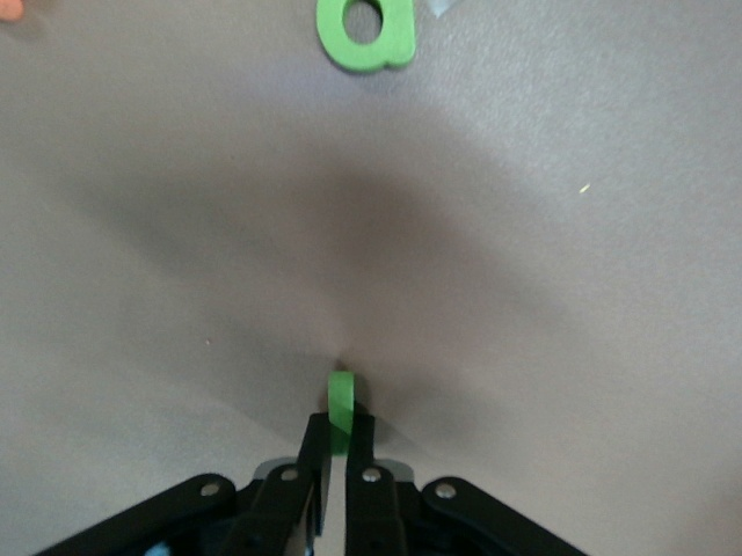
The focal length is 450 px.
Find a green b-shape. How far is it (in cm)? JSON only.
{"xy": [392, 49], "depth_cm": 11.4}
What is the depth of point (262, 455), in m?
0.166
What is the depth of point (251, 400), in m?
0.158
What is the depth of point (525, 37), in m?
0.118
